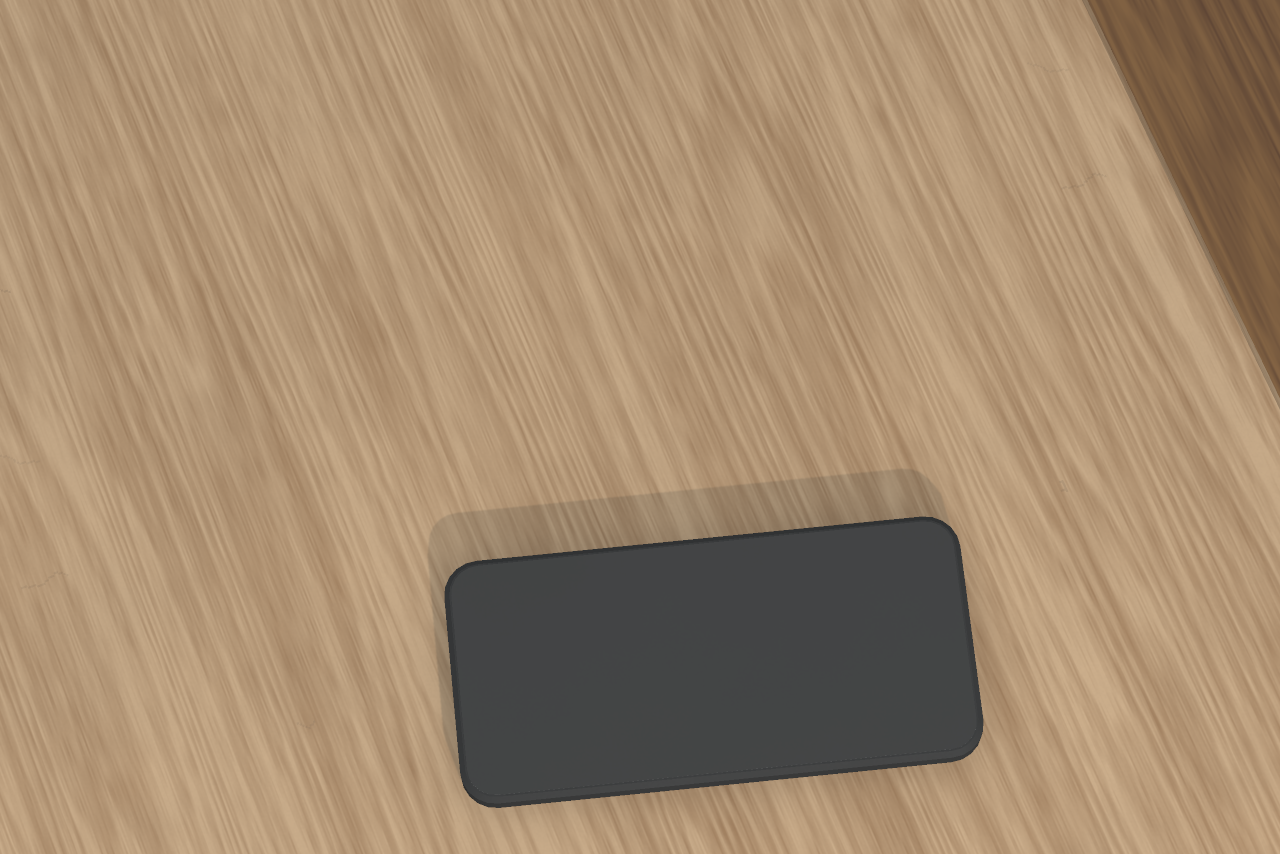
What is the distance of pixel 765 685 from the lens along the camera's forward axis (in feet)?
3.78

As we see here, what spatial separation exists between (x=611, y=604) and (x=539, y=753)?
46mm

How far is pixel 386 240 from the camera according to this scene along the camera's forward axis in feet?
3.96

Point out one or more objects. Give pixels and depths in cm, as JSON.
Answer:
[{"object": "phone", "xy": [712, 662], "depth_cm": 115.5}]

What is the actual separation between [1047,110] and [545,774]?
24.5 cm

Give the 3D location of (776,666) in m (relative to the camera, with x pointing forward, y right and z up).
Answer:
(1.155, 0.037, -0.065)

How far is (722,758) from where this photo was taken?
1146 millimetres

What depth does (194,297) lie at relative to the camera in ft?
3.94

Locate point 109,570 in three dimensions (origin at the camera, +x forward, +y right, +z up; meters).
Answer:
(1.174, -0.147, -0.040)

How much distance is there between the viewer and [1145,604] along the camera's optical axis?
1.17 meters

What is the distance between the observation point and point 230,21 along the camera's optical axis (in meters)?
1.23

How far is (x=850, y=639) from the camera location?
1.16 metres

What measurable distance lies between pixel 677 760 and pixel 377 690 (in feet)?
0.28

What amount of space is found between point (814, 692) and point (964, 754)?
44 millimetres

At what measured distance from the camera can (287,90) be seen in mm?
1221
